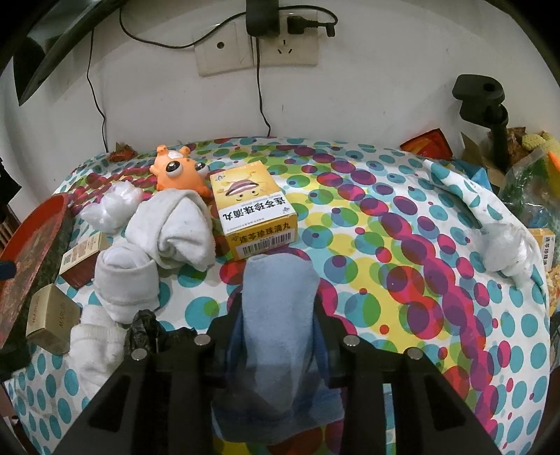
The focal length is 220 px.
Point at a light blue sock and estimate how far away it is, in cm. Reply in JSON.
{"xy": [277, 395], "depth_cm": 7.8}
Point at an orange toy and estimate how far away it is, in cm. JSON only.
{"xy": [174, 169], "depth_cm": 17.8}
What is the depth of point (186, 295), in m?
0.142
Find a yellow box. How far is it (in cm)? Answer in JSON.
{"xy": [257, 217], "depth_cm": 14.4}
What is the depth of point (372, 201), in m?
0.193
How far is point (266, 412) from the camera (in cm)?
7.5
